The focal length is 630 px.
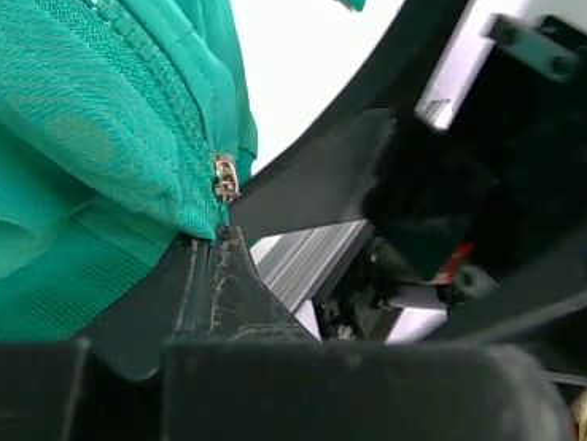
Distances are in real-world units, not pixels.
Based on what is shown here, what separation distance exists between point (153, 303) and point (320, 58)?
40.0 centimetres

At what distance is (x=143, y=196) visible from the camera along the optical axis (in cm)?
12.2

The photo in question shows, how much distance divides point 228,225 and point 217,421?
109mm

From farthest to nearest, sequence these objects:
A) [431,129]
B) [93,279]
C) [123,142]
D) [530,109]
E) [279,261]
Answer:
[279,261], [431,129], [530,109], [93,279], [123,142]

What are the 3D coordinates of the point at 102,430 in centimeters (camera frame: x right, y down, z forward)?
(-1.4, 1.6, 4.7)

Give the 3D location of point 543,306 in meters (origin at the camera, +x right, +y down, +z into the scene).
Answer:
(0.061, 0.021, 0.161)

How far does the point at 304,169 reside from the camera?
210mm

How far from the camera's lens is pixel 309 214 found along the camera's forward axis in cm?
22.7

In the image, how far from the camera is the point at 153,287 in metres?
0.10

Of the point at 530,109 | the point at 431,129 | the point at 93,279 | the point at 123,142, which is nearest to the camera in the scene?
the point at 123,142

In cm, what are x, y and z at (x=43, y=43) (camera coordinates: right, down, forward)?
(-4.4, -3.1, 10.5)

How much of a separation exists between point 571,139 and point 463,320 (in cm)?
6.9

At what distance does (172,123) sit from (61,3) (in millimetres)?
32

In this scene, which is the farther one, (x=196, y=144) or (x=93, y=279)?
(x=93, y=279)

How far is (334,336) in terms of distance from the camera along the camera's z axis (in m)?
0.47

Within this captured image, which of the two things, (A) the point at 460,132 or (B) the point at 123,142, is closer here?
(B) the point at 123,142

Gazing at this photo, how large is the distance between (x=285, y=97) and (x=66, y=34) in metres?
0.33

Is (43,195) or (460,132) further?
(460,132)

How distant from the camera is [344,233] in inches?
19.48

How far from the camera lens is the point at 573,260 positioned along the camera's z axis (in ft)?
0.54

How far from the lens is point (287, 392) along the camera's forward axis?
0.03 metres

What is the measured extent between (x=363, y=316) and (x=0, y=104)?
1.417 feet

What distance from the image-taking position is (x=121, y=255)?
153 millimetres
